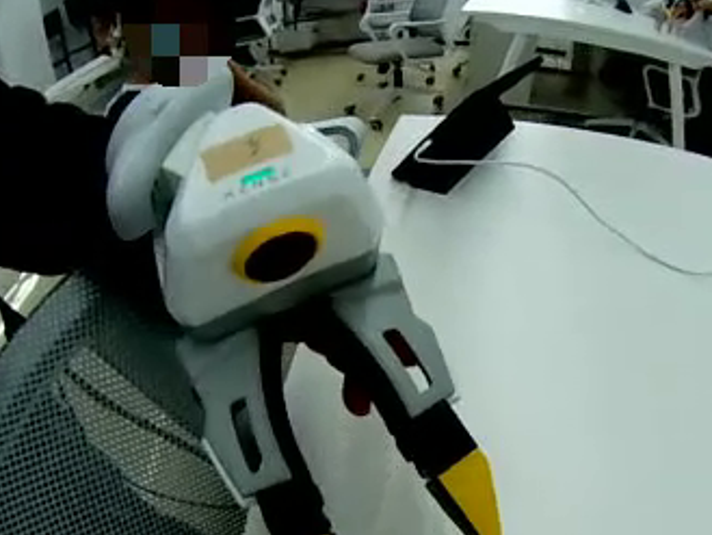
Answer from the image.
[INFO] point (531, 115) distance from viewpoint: 96.3 in
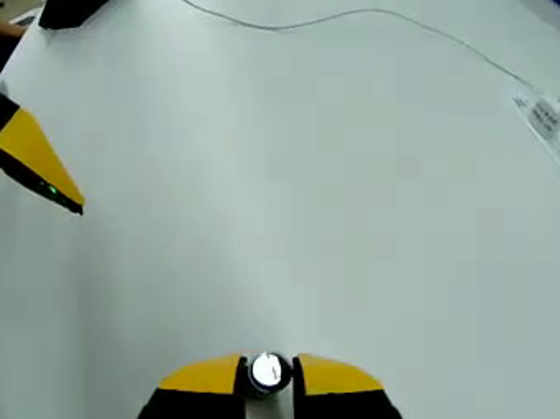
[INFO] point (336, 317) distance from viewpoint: 7.1 in
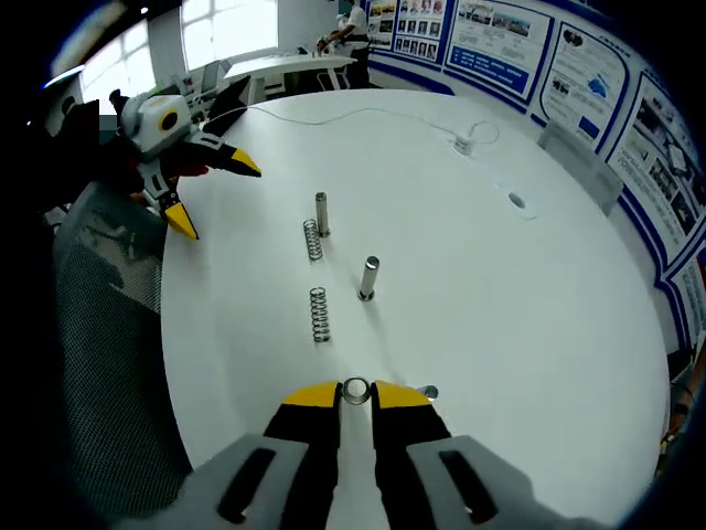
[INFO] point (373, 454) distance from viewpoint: 6.1 in
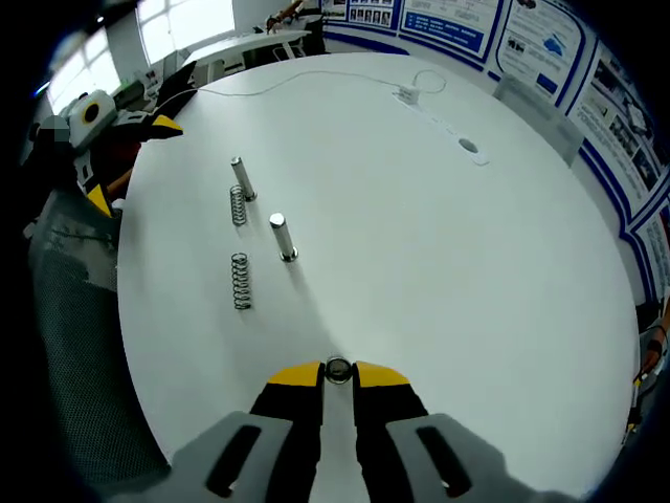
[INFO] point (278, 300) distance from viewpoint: 7.4 in
